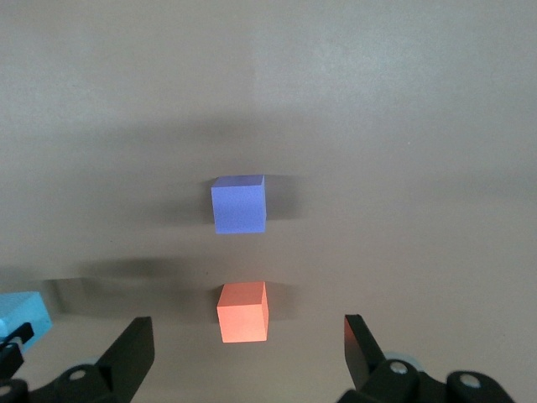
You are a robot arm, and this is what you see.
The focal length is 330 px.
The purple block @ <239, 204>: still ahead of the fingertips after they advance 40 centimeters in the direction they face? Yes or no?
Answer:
no
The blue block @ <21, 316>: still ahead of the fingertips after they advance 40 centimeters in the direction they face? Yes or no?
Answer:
no
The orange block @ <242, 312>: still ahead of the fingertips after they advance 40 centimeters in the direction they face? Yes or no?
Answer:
no
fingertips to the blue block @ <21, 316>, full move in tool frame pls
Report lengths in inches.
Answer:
The TCP reaches the blue block @ <21, 316> after a tool-frame translation of 12.1 inches to the left, 4.5 inches down and 9.4 inches forward.
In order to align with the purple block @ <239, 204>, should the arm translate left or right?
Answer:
Left!
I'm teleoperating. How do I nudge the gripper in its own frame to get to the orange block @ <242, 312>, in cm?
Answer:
Measured from the fingertips in the tool frame, the orange block @ <242, 312> lies 2.4 centimeters to the left, 12.0 centimeters down and 26.4 centimeters forward.
